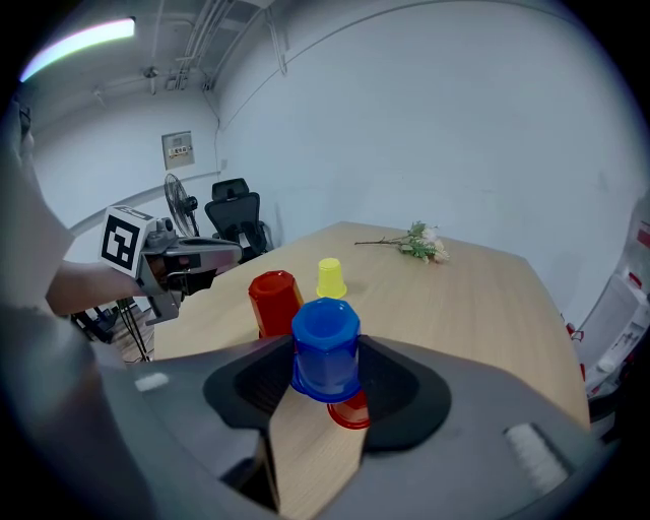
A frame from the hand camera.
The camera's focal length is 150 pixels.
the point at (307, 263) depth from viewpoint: 50.9 cm
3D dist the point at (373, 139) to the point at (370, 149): 6.1 cm
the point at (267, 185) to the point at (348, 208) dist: 102.7 cm
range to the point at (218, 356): 5.9 cm
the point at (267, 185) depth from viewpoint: 150.8 cm
